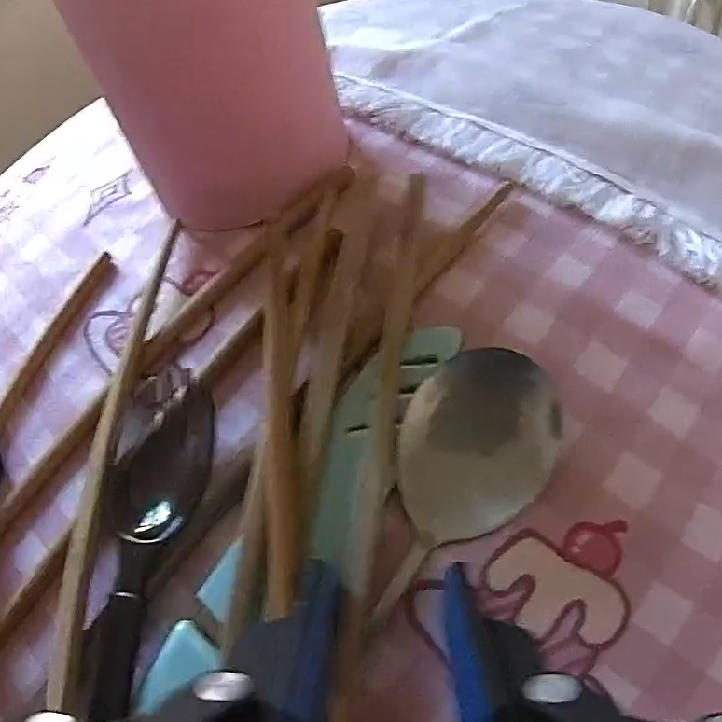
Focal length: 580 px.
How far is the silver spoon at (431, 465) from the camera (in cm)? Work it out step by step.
True size ≈ 3.3 cm
Opposite edges: (401, 427), (485, 534)
Size in pixels = √((485 − 401)² + (534 − 427)²) = 136 px
Distance from the camera = focal length × true size / size in pixels = 580 × 3.3 / 136 = 14.1 cm
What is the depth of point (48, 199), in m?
0.224
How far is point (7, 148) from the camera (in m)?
0.807
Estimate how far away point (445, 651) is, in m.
0.124
